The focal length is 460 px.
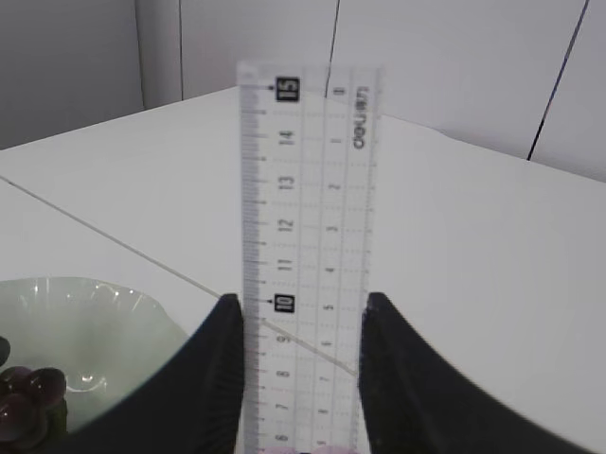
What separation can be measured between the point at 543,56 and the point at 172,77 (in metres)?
0.85

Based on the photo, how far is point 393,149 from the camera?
745mm

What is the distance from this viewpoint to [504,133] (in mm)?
800

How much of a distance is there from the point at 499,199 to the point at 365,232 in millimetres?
578

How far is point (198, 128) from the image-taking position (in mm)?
757

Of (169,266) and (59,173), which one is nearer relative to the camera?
(169,266)

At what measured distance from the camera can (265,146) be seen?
0.10m

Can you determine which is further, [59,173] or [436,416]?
[59,173]

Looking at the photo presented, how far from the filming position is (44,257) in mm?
439

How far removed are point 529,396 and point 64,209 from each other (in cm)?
48.1

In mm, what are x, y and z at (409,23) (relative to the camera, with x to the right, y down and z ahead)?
(183, -325, 816)

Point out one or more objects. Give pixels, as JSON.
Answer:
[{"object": "clear ruler", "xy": [308, 237]}]

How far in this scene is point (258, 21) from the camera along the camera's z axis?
98.6 centimetres

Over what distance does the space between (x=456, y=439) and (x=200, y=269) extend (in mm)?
401

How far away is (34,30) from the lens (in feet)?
3.12

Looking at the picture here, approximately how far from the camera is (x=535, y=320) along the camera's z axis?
42.0 cm

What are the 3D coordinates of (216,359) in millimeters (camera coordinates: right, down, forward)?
(-16, 27, 85)

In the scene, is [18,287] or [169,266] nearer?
[18,287]
